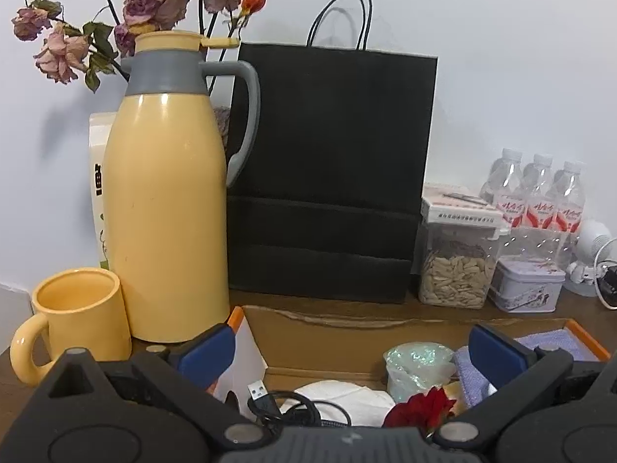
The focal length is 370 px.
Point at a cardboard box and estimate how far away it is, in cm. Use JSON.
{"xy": [306, 335], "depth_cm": 31.5}
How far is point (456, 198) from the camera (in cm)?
47.6
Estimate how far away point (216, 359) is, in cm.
11.8
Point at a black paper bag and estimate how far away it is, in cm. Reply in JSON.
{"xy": [331, 173], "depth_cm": 45.5}
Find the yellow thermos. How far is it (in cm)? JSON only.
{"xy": [168, 202], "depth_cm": 30.9}
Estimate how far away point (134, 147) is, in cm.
28.8
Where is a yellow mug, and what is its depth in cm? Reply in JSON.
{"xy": [77, 311], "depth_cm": 24.1}
